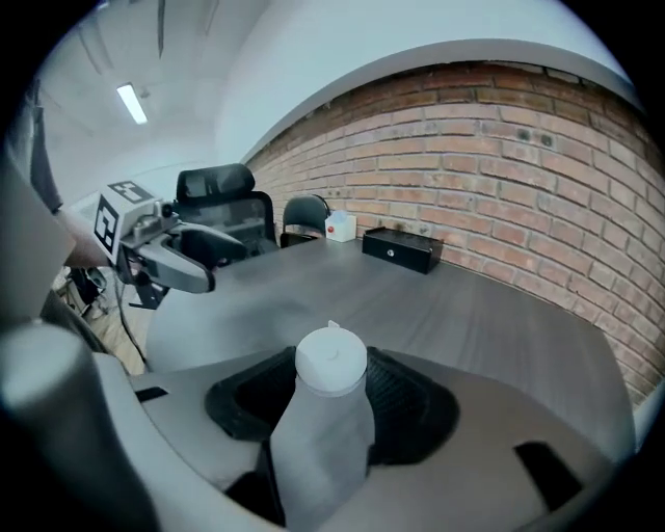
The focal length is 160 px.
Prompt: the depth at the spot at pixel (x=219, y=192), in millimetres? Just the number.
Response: 589

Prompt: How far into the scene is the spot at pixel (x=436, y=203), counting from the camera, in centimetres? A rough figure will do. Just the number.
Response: 45

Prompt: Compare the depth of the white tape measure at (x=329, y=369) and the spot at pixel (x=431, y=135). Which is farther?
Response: spot at pixel (x=431, y=135)

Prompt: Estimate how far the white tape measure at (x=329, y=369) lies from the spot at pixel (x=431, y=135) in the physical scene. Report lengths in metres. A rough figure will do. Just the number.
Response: 0.66

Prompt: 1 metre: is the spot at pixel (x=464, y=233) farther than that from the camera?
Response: No.

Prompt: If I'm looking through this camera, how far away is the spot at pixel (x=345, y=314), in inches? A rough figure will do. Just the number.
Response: 12

